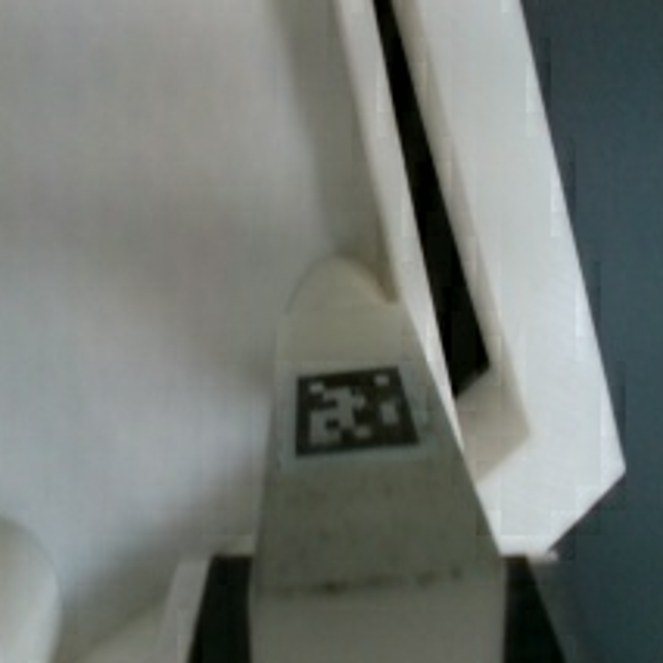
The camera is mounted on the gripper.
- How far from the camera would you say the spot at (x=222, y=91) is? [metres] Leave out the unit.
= 0.135
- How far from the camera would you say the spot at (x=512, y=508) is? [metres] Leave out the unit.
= 0.131
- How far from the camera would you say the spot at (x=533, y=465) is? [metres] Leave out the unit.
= 0.130
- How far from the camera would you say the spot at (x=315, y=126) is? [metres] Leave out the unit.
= 0.137
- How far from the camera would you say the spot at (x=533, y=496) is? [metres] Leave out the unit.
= 0.131
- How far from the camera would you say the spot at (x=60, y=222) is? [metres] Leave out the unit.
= 0.139
